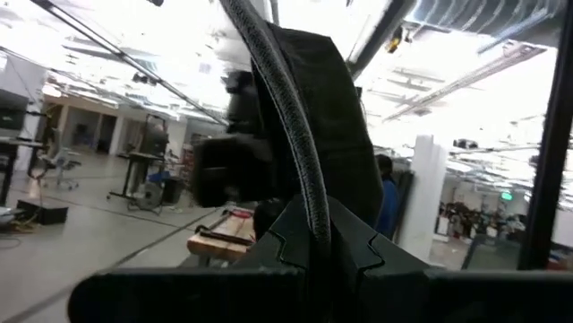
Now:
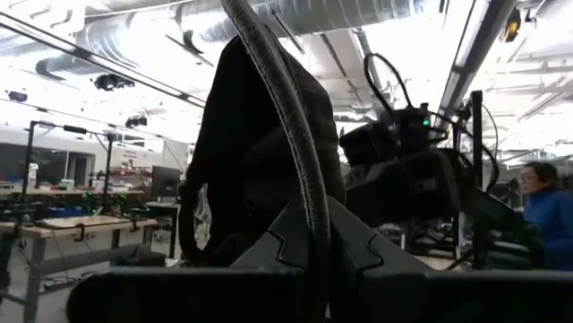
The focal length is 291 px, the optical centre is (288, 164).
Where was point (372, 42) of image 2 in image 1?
[282, 14]
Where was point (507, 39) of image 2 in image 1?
[389, 51]
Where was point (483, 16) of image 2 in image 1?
[378, 23]
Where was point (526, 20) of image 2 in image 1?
[405, 39]
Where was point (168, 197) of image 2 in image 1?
[5, 130]
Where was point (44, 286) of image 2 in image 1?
out of view
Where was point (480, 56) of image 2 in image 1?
[368, 57]
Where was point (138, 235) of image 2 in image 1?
out of view
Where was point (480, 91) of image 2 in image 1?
[361, 88]
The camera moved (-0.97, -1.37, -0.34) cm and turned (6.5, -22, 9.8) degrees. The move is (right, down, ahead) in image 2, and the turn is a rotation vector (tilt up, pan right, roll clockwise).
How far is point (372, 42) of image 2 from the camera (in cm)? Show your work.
Match in image 1: (282, 14)
Lens distortion: small
With the camera's turn undone = (282, 14) rotated by (-6.5, 22, -9.8) degrees = (372, 41)
Shift in y = 41 - 42 = -1 px, too small to triangulate
Depth ~ 311.4 cm
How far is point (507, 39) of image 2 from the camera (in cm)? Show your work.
Match in image 1: (389, 51)
Lens distortion: small
With the camera's turn undone = (389, 51) rotated by (-6.5, 22, -9.8) degrees = (508, 38)
Shift in x = 508 - 507 = 1 px, too small to triangulate
Depth ~ 274.3 cm
